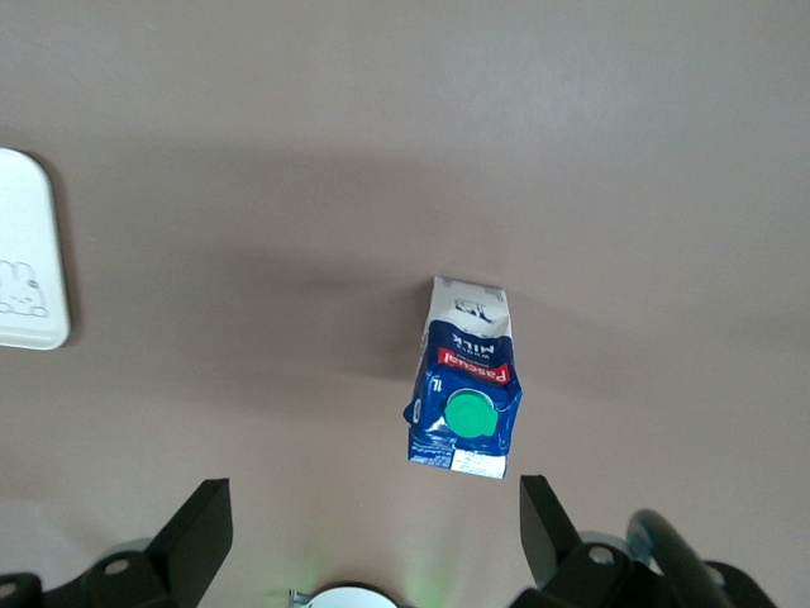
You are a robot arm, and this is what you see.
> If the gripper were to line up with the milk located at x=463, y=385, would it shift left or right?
right
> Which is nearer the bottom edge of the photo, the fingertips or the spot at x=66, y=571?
the spot at x=66, y=571
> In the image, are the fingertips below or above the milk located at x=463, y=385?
below
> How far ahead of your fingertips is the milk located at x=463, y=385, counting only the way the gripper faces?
175 mm
